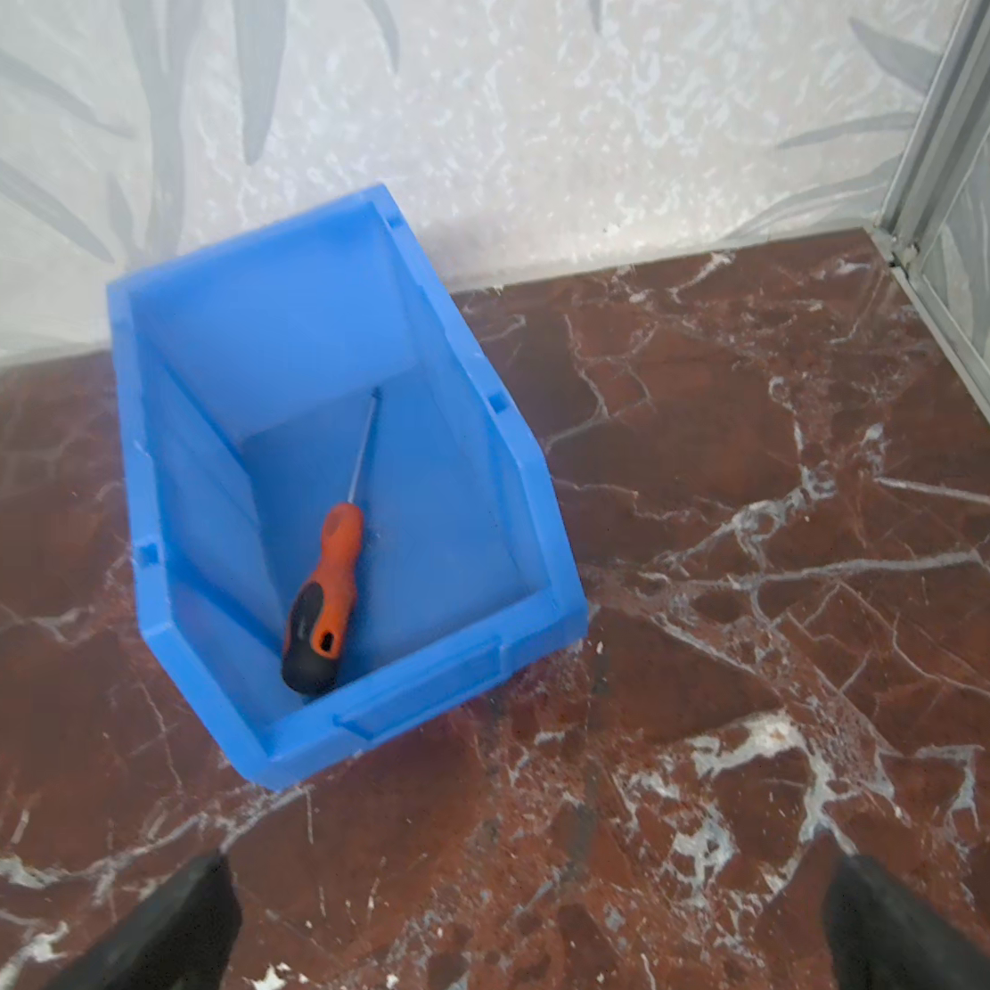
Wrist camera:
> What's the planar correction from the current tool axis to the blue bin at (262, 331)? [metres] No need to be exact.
left by 0.15m; up by 0.03m
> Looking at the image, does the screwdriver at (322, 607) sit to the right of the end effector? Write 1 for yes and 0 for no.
0
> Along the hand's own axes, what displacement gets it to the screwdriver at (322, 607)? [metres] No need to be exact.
left by 0.09m; down by 0.07m; forward by 0.19m
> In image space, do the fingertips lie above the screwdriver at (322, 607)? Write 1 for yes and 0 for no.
0
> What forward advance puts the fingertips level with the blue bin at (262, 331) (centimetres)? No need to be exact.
approximately 30cm
